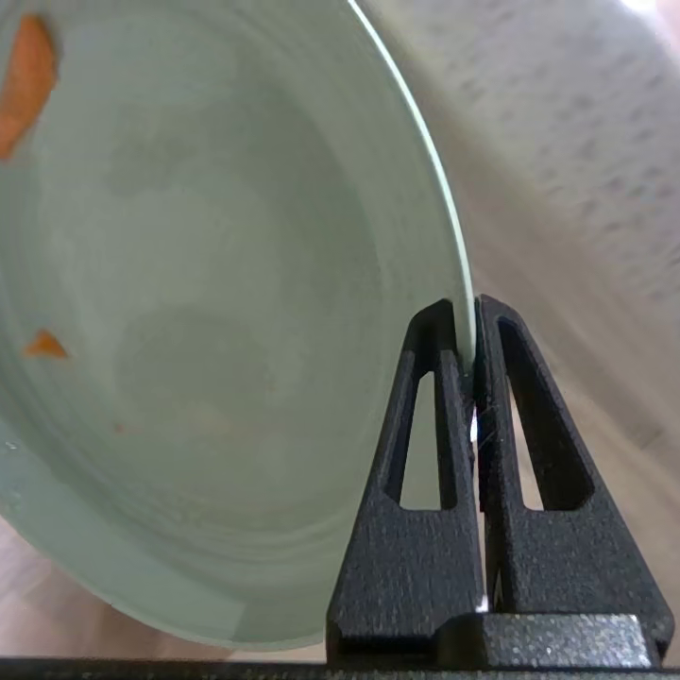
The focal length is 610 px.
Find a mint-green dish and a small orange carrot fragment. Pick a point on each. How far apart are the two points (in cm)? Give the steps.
Mint-green dish: pixel (210, 228), depth ≈ 17.4 cm
Small orange carrot fragment: pixel (29, 81), depth ≈ 17.2 cm
Gap in the image plane ≈ 6.6 cm
Depth gap = 17.4 − 17.2 = 0.2 cm
Distance = √(gap in the image plane² + depth gap²) = √(6.6² + 0.2²) = 6.6 cm
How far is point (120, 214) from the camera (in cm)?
18.4
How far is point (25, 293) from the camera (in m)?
0.20
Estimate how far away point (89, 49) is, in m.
0.16
